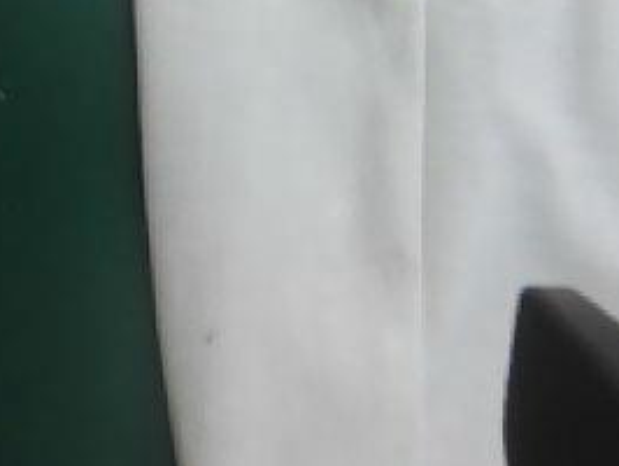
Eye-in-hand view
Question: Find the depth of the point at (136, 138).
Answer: The point at (136, 138) sits about 23.7 cm away.

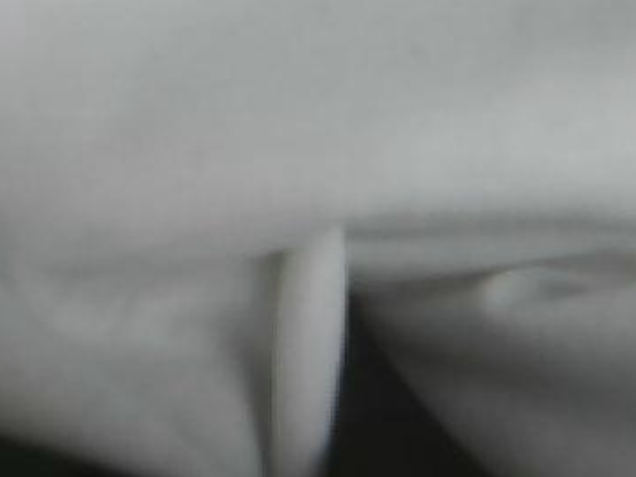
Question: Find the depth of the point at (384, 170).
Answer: The point at (384, 170) sits about 8.9 cm away.

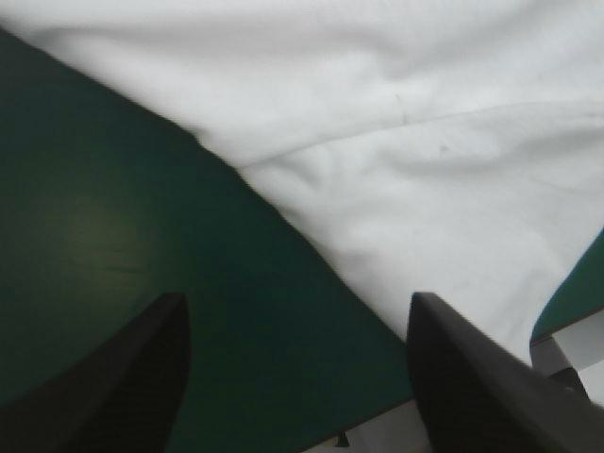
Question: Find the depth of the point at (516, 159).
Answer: The point at (516, 159) sits about 19.6 cm away.

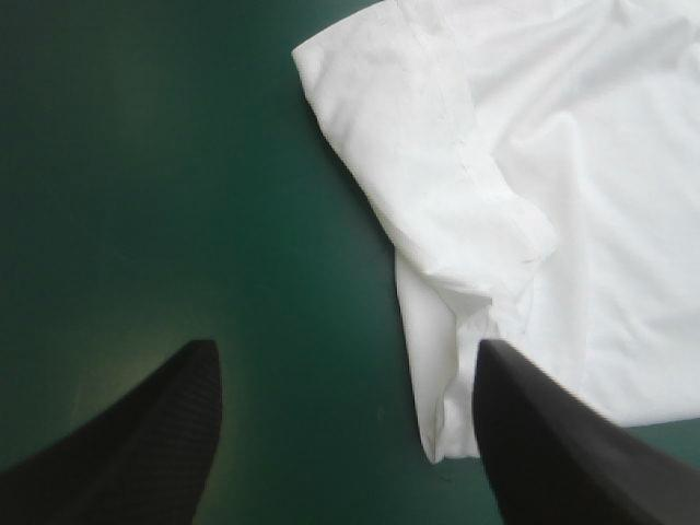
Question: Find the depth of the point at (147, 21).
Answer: The point at (147, 21) sits about 37.7 cm away.

